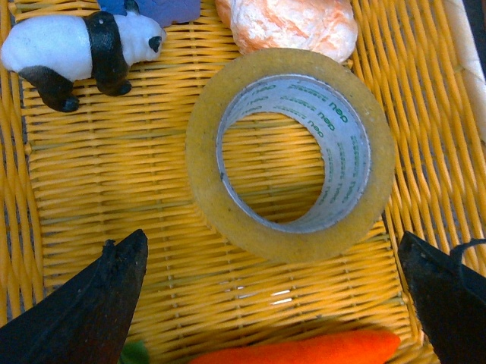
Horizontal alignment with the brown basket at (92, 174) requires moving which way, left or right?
left

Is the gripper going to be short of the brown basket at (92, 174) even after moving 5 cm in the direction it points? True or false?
true

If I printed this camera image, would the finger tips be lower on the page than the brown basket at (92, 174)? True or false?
true

